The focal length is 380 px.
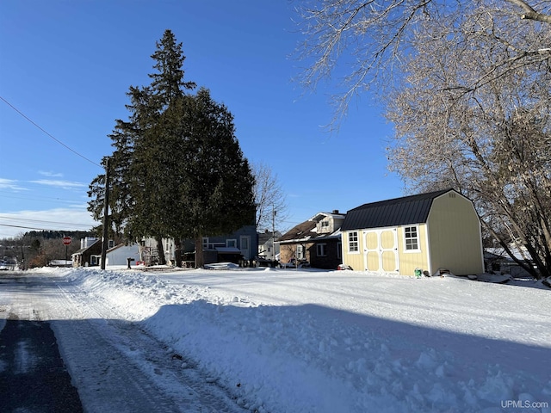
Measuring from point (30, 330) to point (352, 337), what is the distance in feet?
20.5

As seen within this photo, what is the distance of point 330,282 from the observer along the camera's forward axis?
47.5 feet

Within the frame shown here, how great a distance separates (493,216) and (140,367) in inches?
901

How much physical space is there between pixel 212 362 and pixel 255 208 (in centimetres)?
2014

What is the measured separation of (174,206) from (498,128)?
1737cm

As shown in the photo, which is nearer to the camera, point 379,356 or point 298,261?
point 379,356

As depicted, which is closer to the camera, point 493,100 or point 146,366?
point 146,366

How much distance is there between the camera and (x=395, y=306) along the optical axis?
958 centimetres

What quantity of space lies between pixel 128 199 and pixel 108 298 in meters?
23.5

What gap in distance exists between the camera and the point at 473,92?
30.0 ft

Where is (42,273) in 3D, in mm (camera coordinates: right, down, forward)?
(-19776, 5666, 32344)

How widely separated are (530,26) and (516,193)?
10218 mm

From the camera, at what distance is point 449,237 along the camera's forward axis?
19766 mm

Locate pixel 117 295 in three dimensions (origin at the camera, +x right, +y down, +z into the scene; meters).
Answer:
(-4.87, 2.75, 11.75)

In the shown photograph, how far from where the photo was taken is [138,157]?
29375mm

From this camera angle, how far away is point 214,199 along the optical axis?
2241cm

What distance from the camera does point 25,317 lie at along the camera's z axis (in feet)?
29.1

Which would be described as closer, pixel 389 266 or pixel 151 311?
pixel 151 311

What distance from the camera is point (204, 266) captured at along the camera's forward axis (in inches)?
1017

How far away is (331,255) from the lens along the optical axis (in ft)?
112

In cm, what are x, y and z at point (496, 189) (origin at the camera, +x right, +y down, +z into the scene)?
(1059, -81, 1827)

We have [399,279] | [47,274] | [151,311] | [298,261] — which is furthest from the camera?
[298,261]

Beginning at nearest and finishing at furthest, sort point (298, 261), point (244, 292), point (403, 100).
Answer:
point (244, 292) → point (403, 100) → point (298, 261)
